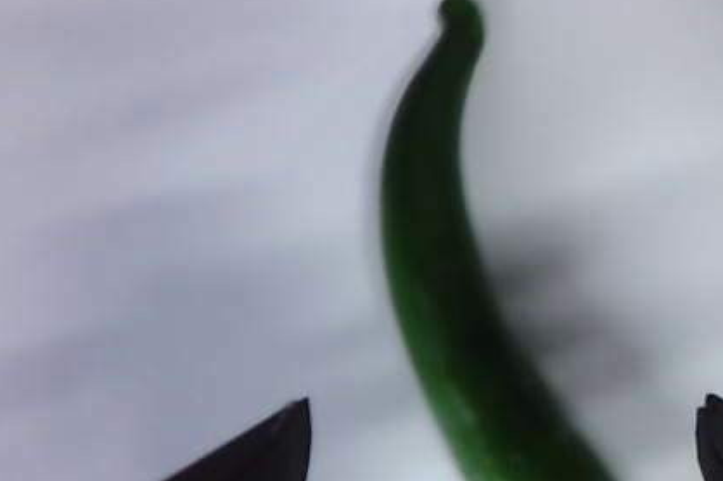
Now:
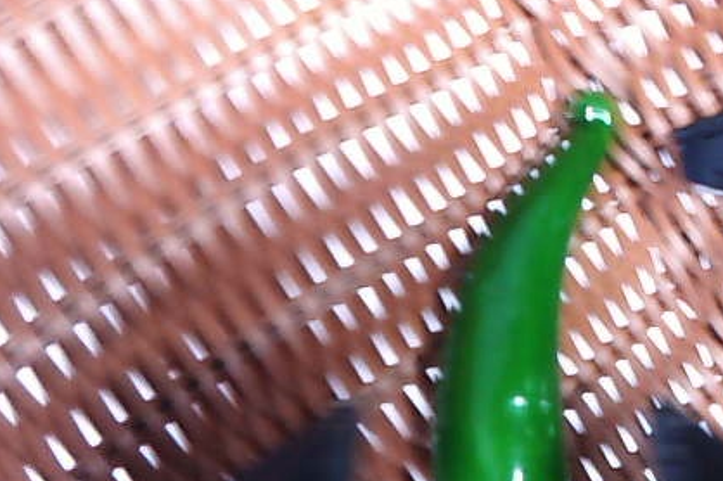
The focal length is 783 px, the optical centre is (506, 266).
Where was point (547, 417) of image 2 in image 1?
moved
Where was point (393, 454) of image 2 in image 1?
moved
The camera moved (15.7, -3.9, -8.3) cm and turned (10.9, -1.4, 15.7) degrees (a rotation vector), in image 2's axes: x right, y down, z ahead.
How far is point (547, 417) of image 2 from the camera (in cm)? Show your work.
Match in image 1: it moved, so can't triangulate
Estimated depth: about 9.6 cm
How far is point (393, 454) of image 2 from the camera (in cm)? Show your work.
Match in image 1: it moved, so can't triangulate
Estimated depth: about 10.7 cm
